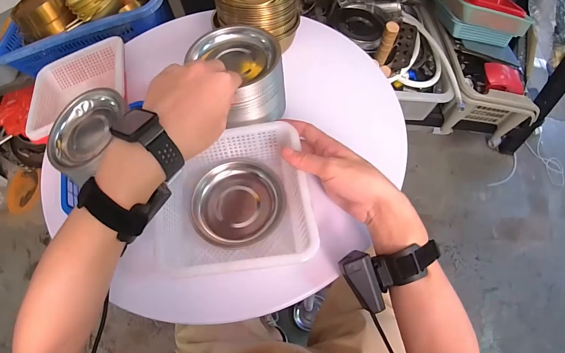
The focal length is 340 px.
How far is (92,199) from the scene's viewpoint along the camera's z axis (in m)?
0.25

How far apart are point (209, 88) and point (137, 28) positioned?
0.60 meters

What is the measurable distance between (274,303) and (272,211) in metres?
0.11

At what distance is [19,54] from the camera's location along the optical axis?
66.9 cm

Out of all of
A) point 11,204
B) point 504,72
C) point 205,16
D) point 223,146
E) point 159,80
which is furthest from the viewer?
point 11,204

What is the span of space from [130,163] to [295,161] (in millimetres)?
177

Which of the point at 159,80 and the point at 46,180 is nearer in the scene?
the point at 159,80

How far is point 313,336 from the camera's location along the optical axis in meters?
0.60

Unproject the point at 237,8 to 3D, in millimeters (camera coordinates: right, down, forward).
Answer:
(-61, -259, 479)

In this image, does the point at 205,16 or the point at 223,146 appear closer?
the point at 223,146

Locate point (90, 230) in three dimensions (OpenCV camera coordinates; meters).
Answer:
(-0.152, 0.041, 0.239)

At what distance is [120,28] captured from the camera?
28.05 inches

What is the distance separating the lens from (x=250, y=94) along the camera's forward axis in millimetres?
410

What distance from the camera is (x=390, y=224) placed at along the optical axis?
33.9 centimetres

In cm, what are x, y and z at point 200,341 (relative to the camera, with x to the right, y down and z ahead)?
(-13.9, 28.9, 53.9)

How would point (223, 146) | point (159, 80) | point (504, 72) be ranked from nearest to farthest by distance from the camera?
point (159, 80) < point (223, 146) < point (504, 72)

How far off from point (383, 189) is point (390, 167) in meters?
0.13

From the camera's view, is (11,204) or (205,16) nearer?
(205,16)

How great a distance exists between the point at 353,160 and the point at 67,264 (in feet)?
0.94

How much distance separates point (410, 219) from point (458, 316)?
0.12 m

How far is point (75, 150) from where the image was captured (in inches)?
14.46

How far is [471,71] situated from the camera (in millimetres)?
1008

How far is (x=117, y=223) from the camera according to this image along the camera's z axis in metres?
0.26
